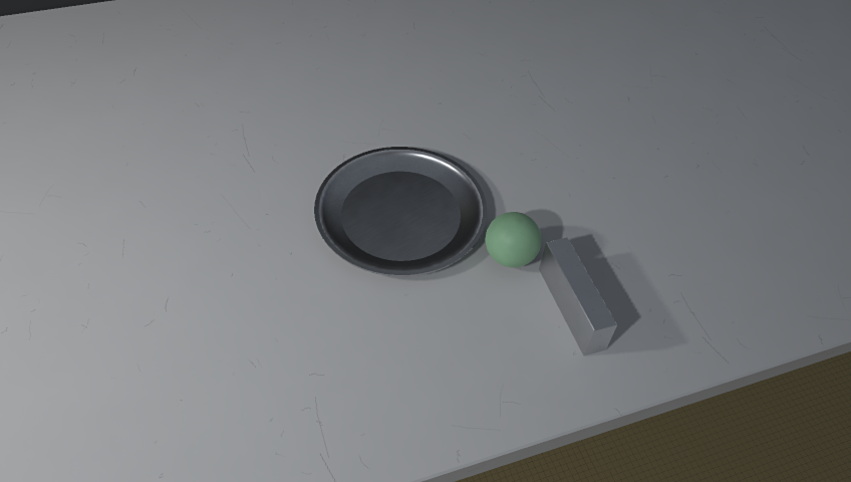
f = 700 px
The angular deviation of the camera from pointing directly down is 39°.
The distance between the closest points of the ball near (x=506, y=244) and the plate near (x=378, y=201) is 0.9 cm.
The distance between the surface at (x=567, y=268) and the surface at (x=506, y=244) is 6.3 cm.
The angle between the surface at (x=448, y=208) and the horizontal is 0°.
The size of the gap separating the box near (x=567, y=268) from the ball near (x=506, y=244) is 0.5 cm.
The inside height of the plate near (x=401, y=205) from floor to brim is 1.3 cm.
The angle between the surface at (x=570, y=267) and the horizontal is 0°.
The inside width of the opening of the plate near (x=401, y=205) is 17.6 cm.
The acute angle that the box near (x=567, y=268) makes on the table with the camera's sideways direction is 72°.
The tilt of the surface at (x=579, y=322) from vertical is 0°.
